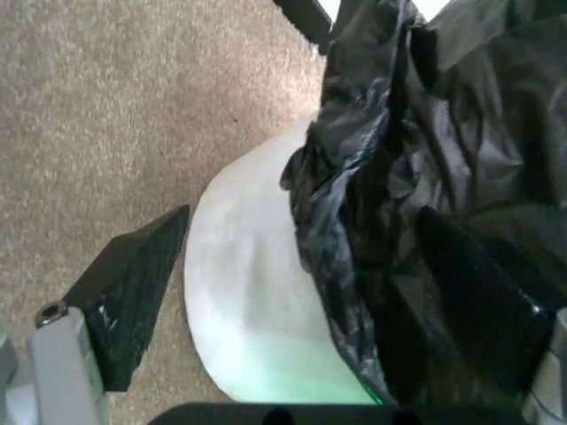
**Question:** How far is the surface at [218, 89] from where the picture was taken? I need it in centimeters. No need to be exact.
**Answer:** approximately 34cm

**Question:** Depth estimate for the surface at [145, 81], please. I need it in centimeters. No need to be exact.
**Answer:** approximately 27cm

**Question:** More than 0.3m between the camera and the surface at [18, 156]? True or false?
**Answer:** false

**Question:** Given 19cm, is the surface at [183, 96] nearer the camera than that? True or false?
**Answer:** false

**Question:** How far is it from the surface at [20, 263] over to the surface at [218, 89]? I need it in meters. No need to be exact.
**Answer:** approximately 0.22m

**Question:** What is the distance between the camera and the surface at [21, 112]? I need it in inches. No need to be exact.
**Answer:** approximately 8in

